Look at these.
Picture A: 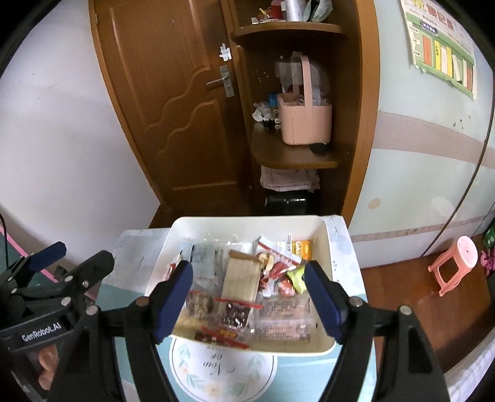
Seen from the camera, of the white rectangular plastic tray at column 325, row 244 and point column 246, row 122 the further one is point column 246, row 122.
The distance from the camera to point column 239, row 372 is 24.2 centimetres.
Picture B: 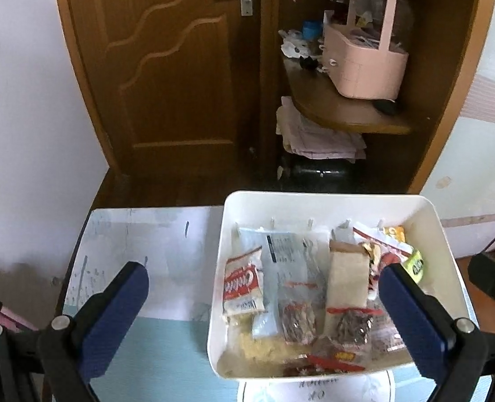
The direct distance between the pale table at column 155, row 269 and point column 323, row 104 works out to 52.1 centimetres.
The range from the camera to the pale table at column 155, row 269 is 40.3 centimetres.
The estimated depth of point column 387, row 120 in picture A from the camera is 35.6 centimetres.
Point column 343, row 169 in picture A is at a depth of 53.2 centimetres.
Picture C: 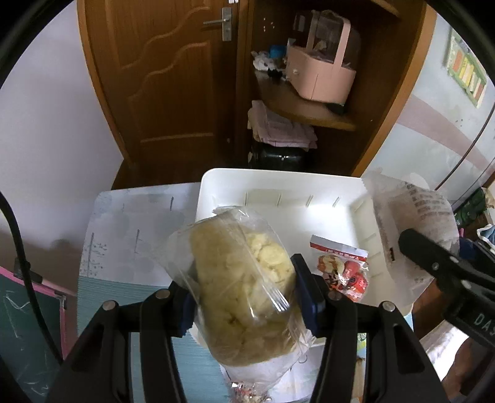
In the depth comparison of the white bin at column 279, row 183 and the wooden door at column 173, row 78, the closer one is the white bin.
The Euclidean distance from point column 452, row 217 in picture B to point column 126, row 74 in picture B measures 144.3 centimetres.
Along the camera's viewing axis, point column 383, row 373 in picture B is 28.1 centimetres out.
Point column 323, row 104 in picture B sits 62.4 centimetres from the camera.
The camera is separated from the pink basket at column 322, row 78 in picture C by 43.6 centimetres.
